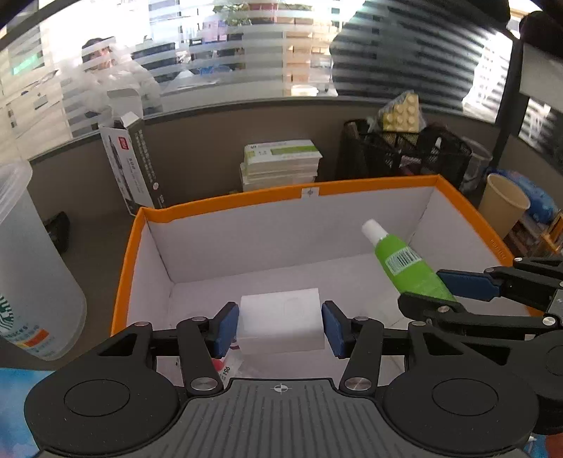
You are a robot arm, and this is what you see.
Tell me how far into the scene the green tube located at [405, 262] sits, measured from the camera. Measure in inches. ~7.2 in
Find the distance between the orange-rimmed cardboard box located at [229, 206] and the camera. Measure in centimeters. ~20.4 cm
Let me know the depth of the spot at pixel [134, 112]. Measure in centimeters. ~22.7 cm
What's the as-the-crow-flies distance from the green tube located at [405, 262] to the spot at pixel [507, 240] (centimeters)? ~30.1 cm
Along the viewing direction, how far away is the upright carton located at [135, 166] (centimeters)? ~25.4 cm
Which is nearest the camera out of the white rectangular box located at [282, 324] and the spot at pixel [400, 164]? the white rectangular box located at [282, 324]
